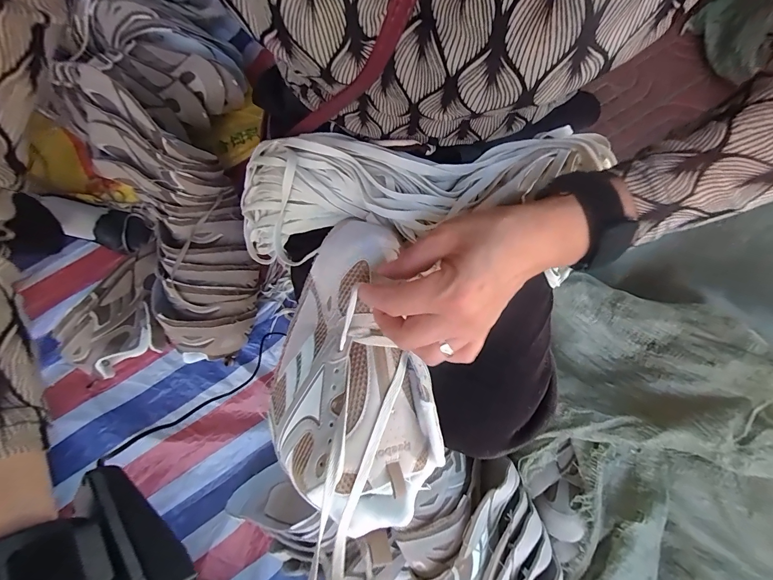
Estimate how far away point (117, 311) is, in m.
0.624
